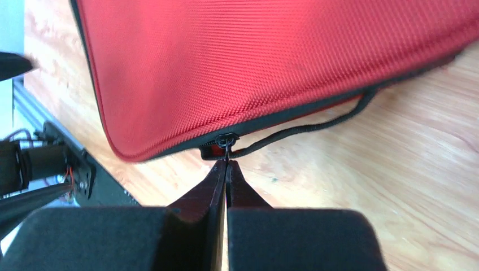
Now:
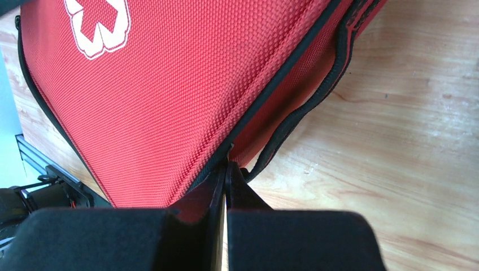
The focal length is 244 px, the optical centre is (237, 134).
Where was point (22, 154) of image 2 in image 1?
[15, 101]
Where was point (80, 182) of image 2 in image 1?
[84, 150]
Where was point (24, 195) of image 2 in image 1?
[21, 150]
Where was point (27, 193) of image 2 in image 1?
[23, 148]
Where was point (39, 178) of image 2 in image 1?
[34, 134]
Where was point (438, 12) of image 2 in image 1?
out of view
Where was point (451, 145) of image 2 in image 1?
out of view
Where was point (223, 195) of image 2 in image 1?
on the gripper
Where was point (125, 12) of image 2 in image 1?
out of view
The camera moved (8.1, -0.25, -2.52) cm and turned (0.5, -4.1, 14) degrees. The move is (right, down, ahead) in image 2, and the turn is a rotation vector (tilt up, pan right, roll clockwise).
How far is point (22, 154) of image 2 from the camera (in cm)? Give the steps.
In image 1: (15, 101)
Lens distortion: small
With the camera's turn undone = (15, 101) rotated by (-0.5, 4.1, -14) degrees = (44, 154)
Shift in x = 44 - 22 = 22 px
Pixels from centre = 44 - 237 = -193 px
Depth = (focal length * move right - pixels from centre * move ahead) / shift = (244 * 8.1 - (-193) * (-2.52)) / 22 = (1976.4 - 486.36) / 22 = 1490.04 / 22 = 67.7 cm
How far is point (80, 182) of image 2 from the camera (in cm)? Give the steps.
In image 1: (84, 150)
Lens distortion: small
With the camera's turn undone = (84, 150) rotated by (-0.5, 4.1, -14) degrees = (115, 185)
Shift in x = 115 - 80 = 35 px
Pixels from centre = 115 - 237 = -122 px
Depth = (focal length * move right - pixels from centre * move ahead) / shift = (244 * 8.1 - (-122) * (-2.52)) / 35 = (1976.4 - 307.44) / 35 = 1668.96 / 35 = 47.7 cm
